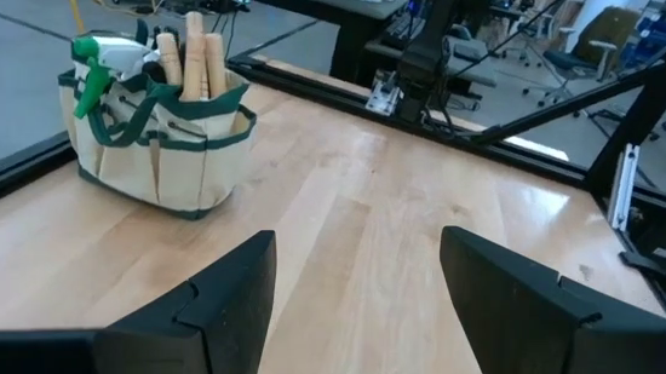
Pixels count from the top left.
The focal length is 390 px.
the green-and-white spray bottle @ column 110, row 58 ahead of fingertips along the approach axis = 26.7 cm
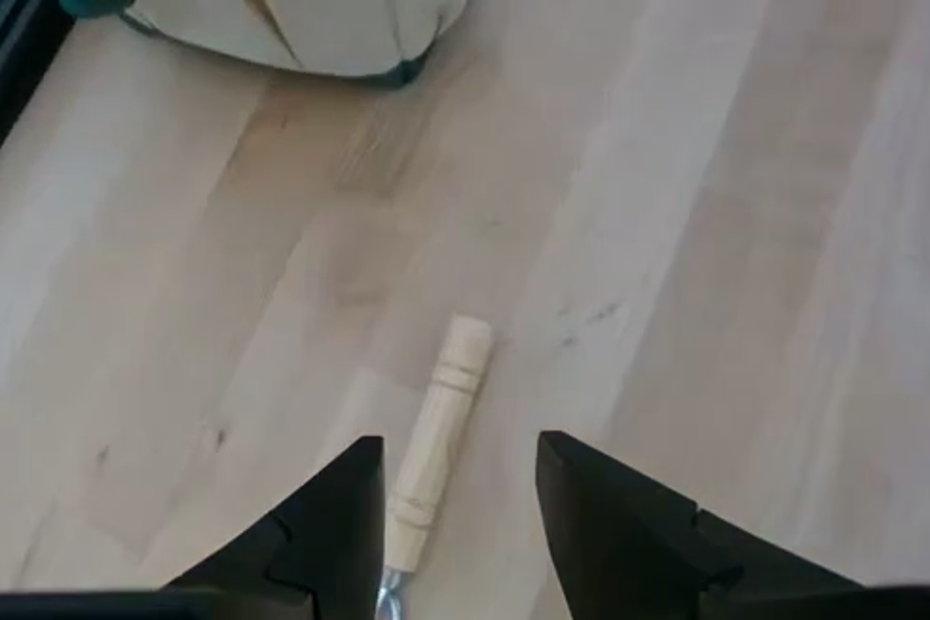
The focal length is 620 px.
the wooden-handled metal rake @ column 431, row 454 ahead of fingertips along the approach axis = 9.8 cm
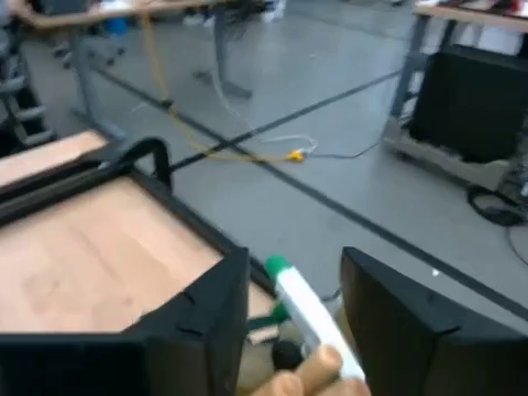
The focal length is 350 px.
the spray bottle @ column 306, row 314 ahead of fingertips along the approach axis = 8.8 cm
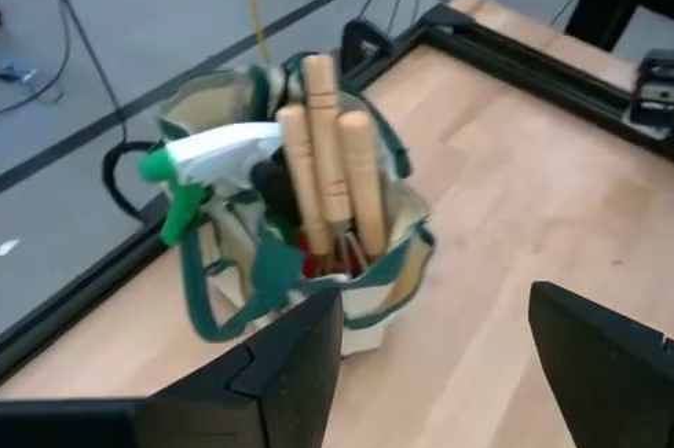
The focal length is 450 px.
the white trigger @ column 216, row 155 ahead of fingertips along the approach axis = 14.0 cm
